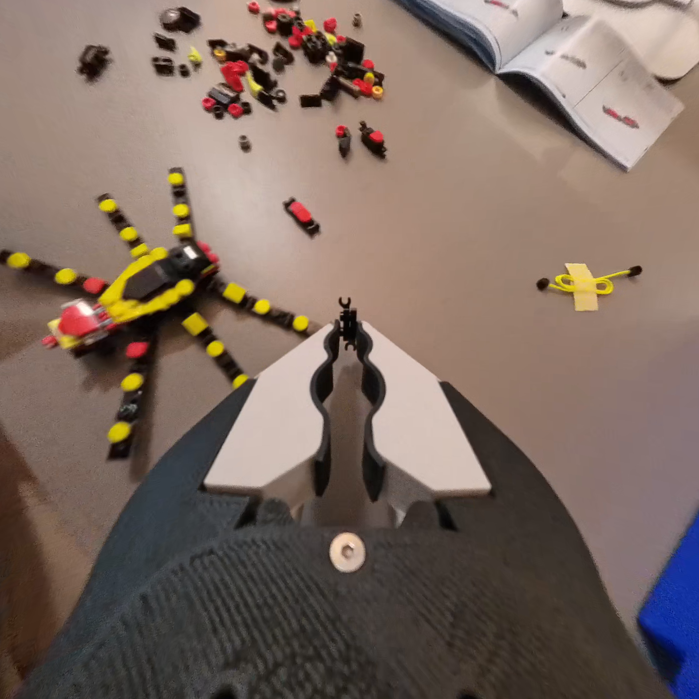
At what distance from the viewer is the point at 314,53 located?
22.2 cm

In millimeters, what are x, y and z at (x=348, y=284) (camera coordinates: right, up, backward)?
(0, 41, -184)

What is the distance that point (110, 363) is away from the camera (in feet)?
0.525

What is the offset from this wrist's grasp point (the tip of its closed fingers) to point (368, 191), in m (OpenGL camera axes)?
(0.013, 0.095, -0.050)

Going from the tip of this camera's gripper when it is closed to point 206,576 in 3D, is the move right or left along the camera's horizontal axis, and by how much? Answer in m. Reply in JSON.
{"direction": "left", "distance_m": 0.023}

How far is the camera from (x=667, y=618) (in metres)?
0.139

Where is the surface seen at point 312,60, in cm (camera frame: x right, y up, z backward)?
(-2.9, 22.3, -22.7)

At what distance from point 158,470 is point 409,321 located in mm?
147

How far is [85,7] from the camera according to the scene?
221 millimetres

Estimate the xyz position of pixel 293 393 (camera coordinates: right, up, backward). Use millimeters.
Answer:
(-17, -13, -89)

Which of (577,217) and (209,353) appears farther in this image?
(577,217)

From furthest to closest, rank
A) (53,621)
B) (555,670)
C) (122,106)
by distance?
(122,106) > (53,621) > (555,670)

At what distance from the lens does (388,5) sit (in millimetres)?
251

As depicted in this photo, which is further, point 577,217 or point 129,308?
point 577,217

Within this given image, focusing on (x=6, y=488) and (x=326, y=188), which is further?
(x=326, y=188)

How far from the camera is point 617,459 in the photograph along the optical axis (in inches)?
6.66

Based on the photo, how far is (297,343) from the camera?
172 mm

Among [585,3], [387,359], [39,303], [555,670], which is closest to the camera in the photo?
[555,670]

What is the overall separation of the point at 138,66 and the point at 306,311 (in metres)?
0.224

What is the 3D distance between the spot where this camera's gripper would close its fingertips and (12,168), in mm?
235

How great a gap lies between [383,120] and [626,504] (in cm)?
29.3

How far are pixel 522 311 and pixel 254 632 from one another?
0.204 m

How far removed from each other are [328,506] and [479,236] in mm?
194

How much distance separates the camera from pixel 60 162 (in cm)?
18.8

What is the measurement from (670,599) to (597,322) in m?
0.149

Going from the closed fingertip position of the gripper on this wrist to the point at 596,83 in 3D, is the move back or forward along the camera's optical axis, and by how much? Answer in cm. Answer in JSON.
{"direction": "forward", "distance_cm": 8.3}

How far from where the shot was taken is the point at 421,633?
0.041 metres
